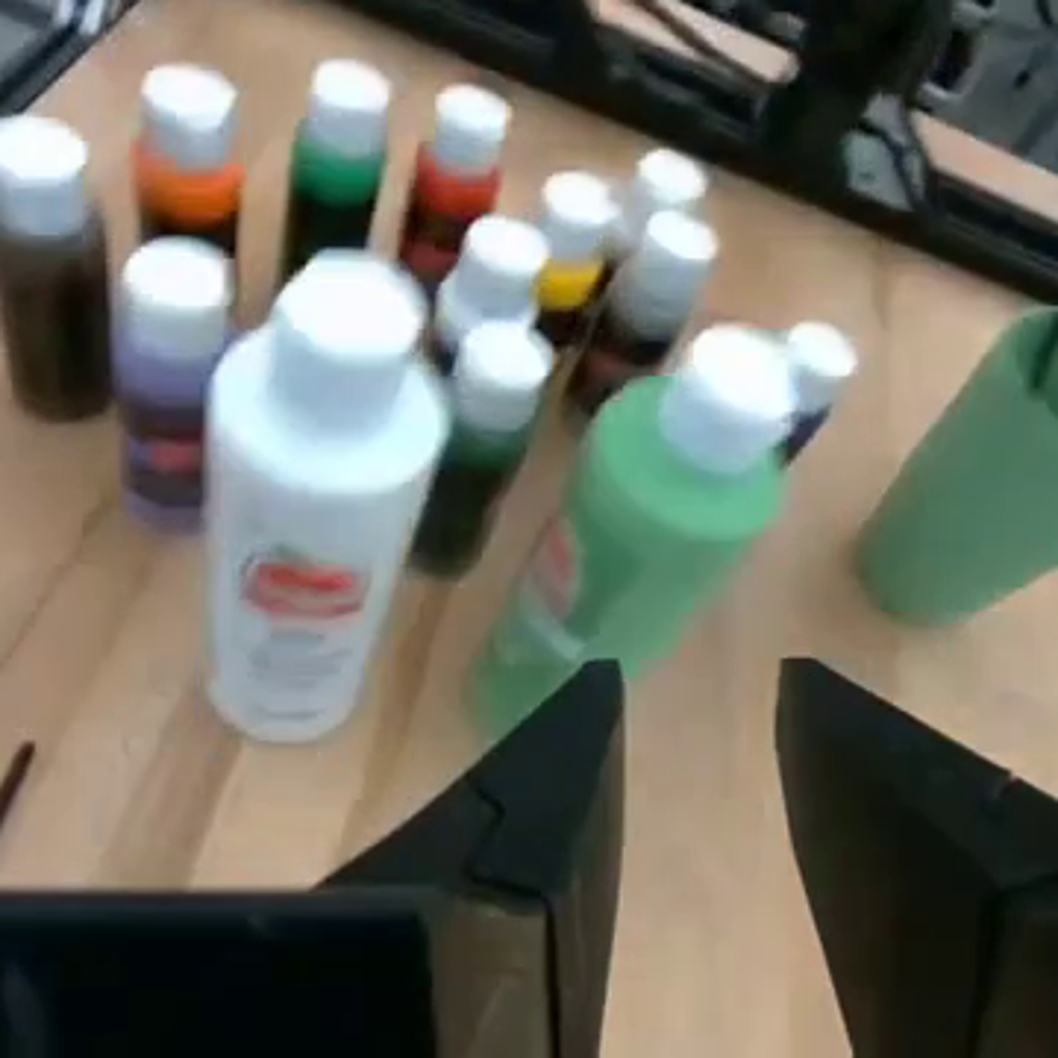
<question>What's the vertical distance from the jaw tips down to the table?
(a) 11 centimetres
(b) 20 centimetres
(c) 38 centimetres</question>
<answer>(b)</answer>
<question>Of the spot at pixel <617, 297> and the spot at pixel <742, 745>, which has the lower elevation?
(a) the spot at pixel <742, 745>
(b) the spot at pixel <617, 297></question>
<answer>(a)</answer>
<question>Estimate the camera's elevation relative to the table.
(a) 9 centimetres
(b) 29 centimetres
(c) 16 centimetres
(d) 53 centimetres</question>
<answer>(b)</answer>
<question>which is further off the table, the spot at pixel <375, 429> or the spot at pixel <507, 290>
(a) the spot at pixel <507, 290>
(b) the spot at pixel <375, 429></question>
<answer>(b)</answer>
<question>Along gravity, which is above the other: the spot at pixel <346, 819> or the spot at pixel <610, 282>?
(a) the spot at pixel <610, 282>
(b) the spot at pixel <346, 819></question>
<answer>(a)</answer>
